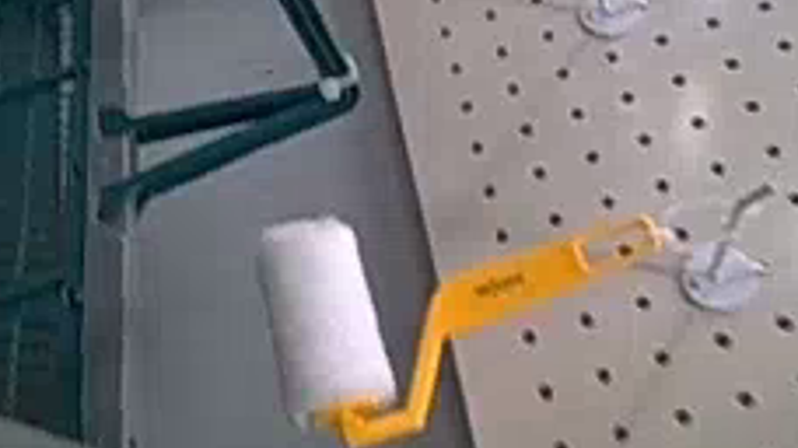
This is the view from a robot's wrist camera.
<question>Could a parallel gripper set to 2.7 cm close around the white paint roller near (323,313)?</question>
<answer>No.</answer>
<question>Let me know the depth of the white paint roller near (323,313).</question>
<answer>It's roughly 28.8 cm from the lens.</answer>
